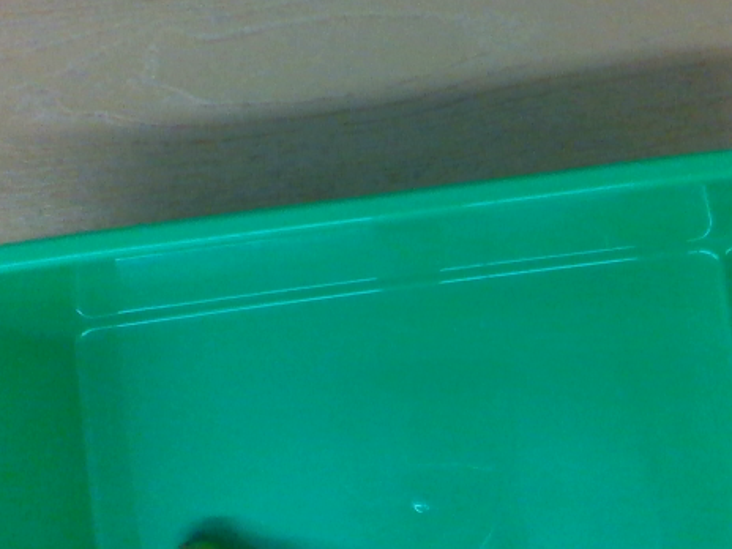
Is the green bin @ [368, 224] at less than 30 centimetres from the camera? Format: JSON
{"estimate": false}

For the log: distance between the green bin @ [368, 224] and the point at [492, 341], in cm? Format: JSON
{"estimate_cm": 14.5}

I want to know how far the point at [339, 426] is from the camera. I need it in cm. Format: JSON
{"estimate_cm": 50.9}

Camera-to-point at [330, 166] range, in cm? Format: JSON
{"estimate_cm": 51.9}

So how far away from us is the point at [653, 532] in this picture, in cm? Format: JSON
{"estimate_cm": 49.5}

Tell me the distance between the camera and the point at [492, 341]. I need it in cm. Format: JSON
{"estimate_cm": 50.5}

Estimate depth: the point at [609, 114]. I need it in cm. Format: JSON
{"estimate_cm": 50.9}

